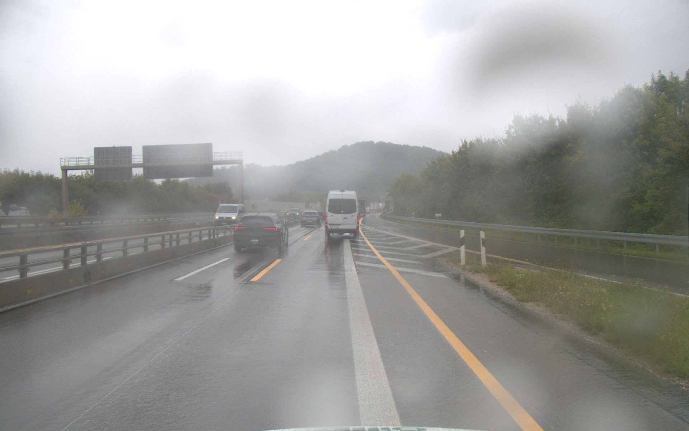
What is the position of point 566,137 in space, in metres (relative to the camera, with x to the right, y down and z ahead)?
(13.14, -4.32, 35.24)

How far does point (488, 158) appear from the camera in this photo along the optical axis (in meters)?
49.6

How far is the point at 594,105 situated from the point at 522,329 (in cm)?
3156

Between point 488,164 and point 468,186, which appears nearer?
point 488,164

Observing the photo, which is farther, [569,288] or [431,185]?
[431,185]

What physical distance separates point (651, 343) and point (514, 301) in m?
3.63

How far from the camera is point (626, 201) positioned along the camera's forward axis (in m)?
28.4

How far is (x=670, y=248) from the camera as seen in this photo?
25082 millimetres

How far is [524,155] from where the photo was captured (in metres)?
43.4

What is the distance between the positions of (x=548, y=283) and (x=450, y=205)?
172ft

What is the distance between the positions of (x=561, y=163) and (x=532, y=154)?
2.06 meters

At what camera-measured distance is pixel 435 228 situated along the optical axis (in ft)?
175

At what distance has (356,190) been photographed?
107ft

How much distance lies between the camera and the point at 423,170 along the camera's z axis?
67.3 meters

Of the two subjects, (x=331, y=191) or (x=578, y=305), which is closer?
(x=578, y=305)

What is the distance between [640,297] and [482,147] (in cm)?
4187

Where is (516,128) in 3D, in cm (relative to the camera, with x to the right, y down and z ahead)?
(1365, -653, 4757)

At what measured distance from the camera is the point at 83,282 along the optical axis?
1130cm

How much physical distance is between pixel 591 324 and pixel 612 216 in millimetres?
23562

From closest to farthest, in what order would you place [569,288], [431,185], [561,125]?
1. [569,288]
2. [561,125]
3. [431,185]

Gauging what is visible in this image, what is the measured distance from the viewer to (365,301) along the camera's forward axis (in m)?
10.0

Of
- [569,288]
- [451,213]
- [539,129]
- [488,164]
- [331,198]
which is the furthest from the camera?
[451,213]

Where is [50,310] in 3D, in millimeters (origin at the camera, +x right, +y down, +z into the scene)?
(-5167, 1620, 9979)
